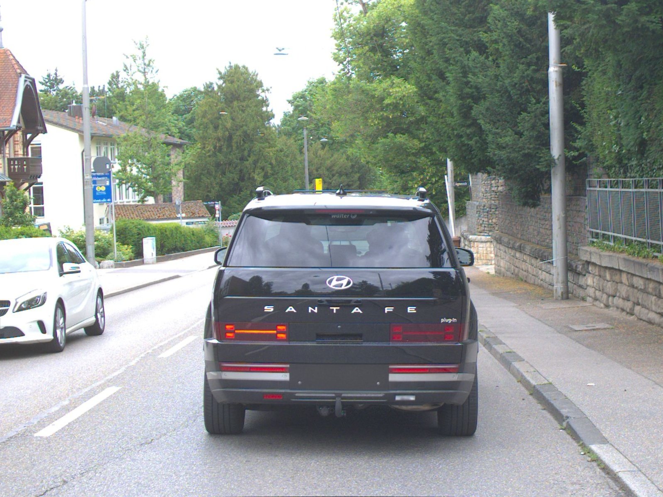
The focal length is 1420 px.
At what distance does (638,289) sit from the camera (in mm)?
19094

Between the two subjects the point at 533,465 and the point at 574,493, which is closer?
the point at 574,493

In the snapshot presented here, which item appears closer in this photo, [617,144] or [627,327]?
[627,327]

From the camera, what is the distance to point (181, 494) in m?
7.95

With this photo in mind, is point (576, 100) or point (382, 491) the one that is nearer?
point (382, 491)

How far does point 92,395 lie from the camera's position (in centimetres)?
1228

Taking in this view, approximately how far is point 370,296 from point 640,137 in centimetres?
1060

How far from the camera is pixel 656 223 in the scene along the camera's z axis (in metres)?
18.4

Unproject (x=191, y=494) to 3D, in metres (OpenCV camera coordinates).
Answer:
(-0.80, 1.39, 8.06)

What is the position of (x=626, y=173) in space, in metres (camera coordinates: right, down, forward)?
(4.43, -1.12, 21.28)

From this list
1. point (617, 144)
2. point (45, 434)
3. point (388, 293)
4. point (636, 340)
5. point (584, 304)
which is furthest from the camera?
point (584, 304)

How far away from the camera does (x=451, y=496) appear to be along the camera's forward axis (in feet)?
26.5

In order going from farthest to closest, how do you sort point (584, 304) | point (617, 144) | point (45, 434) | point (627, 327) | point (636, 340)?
point (584, 304), point (617, 144), point (627, 327), point (636, 340), point (45, 434)

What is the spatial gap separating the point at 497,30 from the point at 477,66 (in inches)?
61.5

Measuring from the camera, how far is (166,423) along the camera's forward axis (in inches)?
422

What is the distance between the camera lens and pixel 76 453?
9325 mm

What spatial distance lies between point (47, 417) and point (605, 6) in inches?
257

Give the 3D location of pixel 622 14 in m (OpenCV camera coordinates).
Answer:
(2.74, -2.20, 13.40)

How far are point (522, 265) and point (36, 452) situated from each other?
25.4m

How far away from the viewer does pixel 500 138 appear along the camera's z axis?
25.0 meters

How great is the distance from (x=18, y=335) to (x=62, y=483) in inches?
351

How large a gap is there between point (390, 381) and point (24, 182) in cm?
6670

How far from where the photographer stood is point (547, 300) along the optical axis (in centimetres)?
2447
